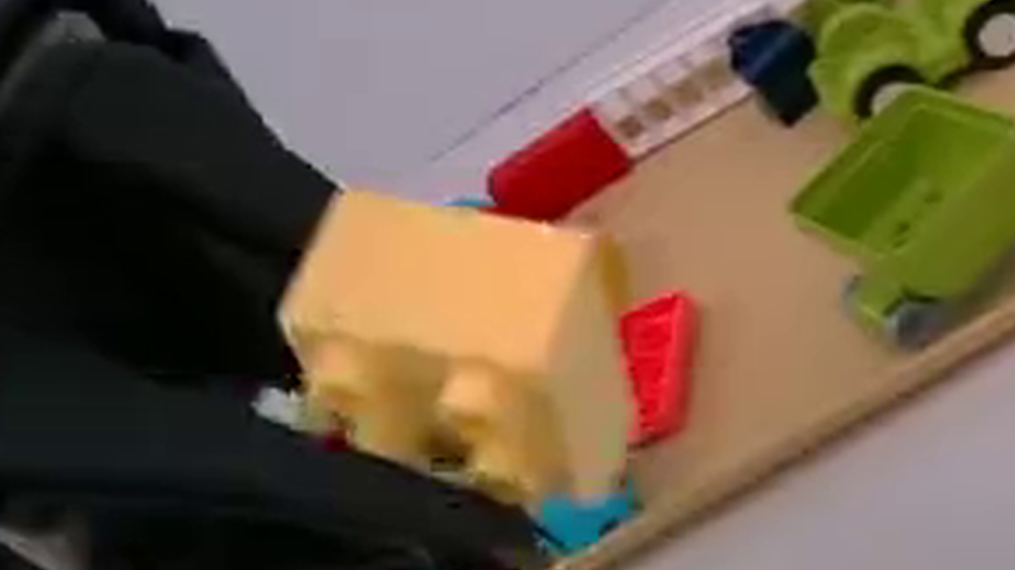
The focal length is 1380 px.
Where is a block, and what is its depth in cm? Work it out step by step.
Position in the image: (449, 333)
Endpoints: (282, 315), (629, 382)
Apparent size = sqrt((629 - 282)**2 + (382 - 315)**2) = 353 px
True size ~ 4.5 cm
Depth = focal length * true size / apparent size = 1380 * 4.5 / 353 = 17.6 cm
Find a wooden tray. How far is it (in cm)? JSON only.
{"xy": [792, 375], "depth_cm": 47.5}
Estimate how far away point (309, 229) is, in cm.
18.5
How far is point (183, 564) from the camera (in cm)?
19.8
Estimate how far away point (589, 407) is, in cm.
17.6
